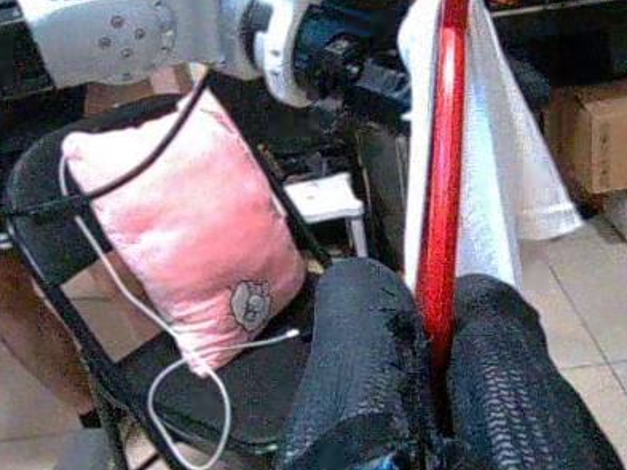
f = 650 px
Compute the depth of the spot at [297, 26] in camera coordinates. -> approximately 30.1cm
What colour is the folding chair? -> Black
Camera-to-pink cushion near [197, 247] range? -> approximately 89.6cm
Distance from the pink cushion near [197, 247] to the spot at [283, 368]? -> approximately 20.4cm
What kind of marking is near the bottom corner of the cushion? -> A small grey cartoon-like design
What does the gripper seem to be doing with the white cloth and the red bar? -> Holding or handling them, perhaps hanging the cloth
